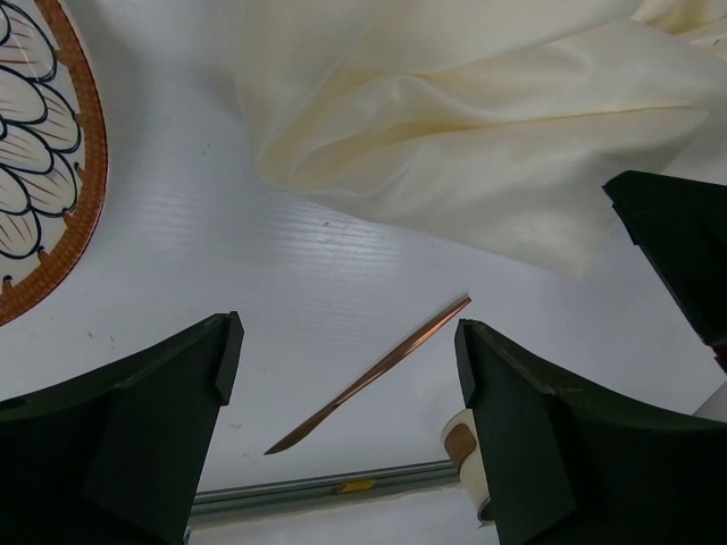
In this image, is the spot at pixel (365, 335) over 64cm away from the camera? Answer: no
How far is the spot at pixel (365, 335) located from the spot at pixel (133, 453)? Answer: about 24.3cm
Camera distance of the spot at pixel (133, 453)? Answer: about 8.8cm
